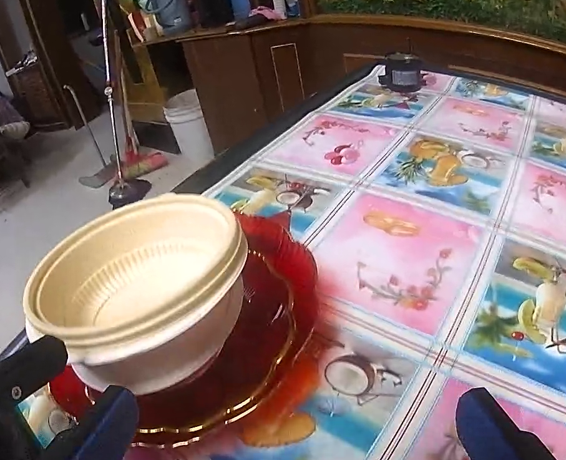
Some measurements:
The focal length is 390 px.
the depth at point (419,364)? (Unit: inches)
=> It's 9.0in away.
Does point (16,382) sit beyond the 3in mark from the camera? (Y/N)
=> Y.
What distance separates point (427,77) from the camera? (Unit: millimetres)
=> I'd estimate 612mm.
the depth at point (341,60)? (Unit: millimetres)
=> Maybe 1403mm.
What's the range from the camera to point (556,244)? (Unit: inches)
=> It's roughly 11.0in from the lens.
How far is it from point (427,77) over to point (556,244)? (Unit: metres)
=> Roughly 0.436m in a straight line.
